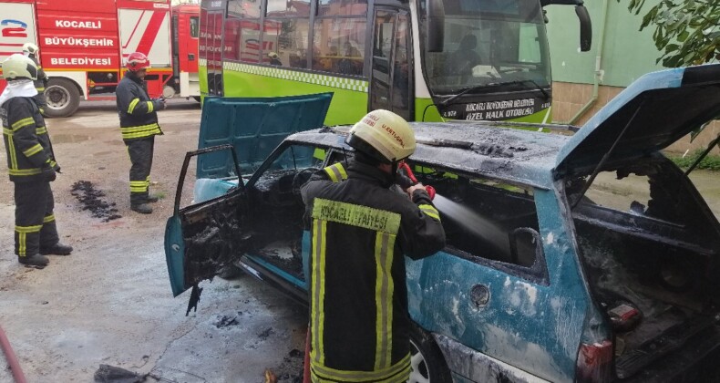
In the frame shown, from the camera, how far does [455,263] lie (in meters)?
2.91

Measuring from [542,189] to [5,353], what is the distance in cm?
343

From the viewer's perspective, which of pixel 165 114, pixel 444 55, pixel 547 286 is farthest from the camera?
pixel 165 114

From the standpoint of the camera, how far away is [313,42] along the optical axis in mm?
7465

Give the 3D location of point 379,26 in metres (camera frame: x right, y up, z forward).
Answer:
(0.21, 1.73, 6.35)

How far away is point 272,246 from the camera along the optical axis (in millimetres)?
4750

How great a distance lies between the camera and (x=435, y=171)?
3625mm

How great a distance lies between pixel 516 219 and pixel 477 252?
0.51 m

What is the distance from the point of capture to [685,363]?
2.73 m

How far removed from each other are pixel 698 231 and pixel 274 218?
2784 millimetres

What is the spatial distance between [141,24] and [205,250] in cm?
1324

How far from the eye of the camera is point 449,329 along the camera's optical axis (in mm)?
2906

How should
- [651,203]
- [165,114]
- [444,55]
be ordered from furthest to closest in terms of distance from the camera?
[165,114] → [444,55] → [651,203]

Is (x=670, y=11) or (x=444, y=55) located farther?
(x=444, y=55)

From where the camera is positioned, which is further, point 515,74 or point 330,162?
point 515,74

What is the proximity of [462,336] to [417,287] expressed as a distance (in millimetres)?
338

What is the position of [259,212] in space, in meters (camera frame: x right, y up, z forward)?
(-0.74, -0.15, 4.42)

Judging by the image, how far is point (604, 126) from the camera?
8.19ft

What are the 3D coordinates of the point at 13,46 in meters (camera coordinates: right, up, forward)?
(-8.07, 3.36, 14.02)

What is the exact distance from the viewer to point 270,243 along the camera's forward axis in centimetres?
467

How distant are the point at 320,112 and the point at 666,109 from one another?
154 inches

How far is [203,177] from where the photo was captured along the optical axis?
5523mm

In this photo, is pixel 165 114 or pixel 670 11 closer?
pixel 670 11
